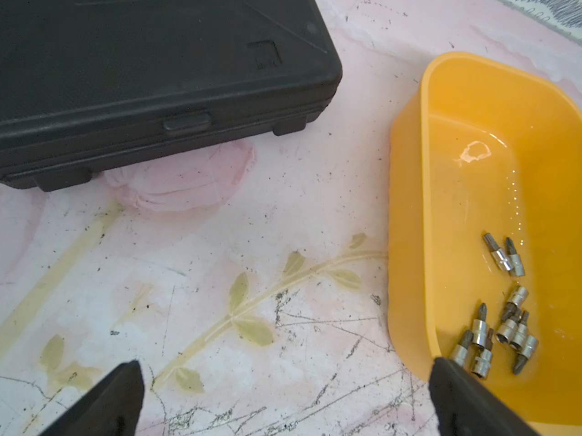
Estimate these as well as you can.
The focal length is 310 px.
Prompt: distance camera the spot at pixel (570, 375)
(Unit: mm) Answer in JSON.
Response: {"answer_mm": 237}

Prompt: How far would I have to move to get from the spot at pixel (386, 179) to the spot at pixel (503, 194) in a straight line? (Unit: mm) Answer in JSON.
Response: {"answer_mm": 122}

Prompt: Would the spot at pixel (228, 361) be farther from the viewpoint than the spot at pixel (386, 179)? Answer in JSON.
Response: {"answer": false}

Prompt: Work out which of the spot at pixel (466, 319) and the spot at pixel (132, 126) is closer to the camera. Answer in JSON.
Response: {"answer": "spot at pixel (132, 126)"}

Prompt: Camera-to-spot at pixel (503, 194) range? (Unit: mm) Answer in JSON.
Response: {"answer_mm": 297}

